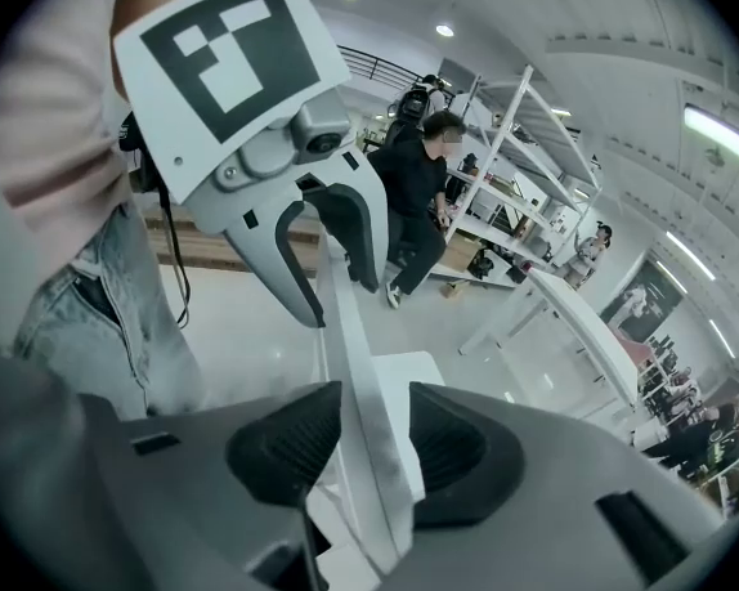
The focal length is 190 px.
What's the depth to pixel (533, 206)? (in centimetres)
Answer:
~158.5 cm.
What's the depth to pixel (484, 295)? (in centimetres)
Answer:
~209.0 cm.
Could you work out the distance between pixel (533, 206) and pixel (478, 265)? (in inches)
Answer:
~36.6 in.
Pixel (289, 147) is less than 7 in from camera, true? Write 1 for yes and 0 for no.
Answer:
1
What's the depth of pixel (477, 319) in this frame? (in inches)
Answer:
~67.1 in.
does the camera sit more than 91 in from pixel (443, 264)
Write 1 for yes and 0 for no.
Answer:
0
